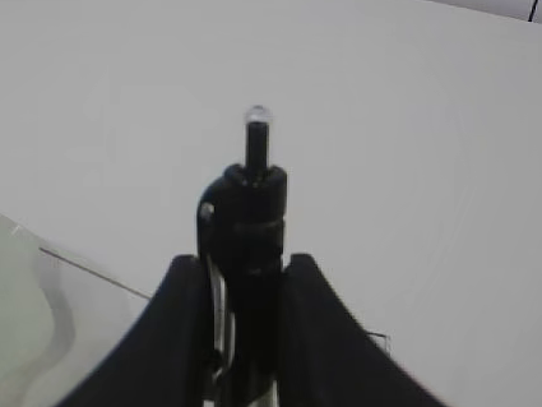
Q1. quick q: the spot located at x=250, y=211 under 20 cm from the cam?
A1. yes

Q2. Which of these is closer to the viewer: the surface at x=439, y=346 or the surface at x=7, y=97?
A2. surface at x=439, y=346

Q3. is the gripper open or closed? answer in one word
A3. closed

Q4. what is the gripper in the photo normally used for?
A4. it's used for grabbing and holding things.

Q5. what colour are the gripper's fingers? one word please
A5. black

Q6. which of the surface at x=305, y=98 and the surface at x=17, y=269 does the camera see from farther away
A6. surface at x=305, y=98

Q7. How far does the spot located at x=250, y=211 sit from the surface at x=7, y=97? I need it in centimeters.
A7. 55.7

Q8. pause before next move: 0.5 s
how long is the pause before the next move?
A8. 0.5 seconds

